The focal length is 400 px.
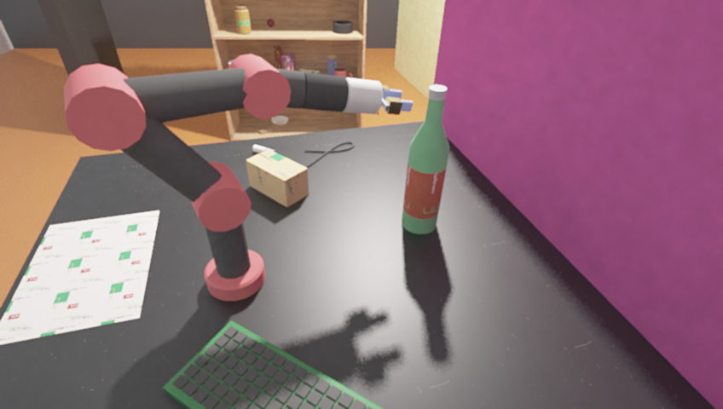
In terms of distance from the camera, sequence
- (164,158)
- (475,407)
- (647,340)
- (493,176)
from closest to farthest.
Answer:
(164,158), (475,407), (647,340), (493,176)

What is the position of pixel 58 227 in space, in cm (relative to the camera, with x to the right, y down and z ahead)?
(-62.6, 4.8, 83.2)

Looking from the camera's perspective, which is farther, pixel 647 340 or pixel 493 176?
pixel 493 176

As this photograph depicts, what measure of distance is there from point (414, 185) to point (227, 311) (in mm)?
409

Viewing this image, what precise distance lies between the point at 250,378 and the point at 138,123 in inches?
14.35

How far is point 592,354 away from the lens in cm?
62.5

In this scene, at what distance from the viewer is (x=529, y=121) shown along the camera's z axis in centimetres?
84.4

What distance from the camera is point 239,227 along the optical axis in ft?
2.101

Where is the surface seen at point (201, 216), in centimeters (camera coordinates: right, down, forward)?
(-22.8, 1.6, 57.3)

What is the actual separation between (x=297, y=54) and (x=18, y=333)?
83.98 inches

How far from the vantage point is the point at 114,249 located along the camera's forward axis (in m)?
0.785

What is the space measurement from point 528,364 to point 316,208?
519 mm

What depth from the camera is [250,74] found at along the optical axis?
22.90 inches

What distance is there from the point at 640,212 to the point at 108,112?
747 mm

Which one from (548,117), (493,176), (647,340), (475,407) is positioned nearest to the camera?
(475,407)

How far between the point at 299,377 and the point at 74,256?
52.3 cm

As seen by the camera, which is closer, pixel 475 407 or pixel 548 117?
pixel 475 407

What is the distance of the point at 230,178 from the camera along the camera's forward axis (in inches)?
23.65

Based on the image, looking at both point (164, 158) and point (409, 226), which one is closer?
point (164, 158)

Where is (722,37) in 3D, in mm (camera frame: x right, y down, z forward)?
(438, -203, 488)

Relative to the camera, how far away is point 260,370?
572 millimetres

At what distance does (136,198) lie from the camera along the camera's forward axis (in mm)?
920

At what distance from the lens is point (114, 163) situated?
1042 mm
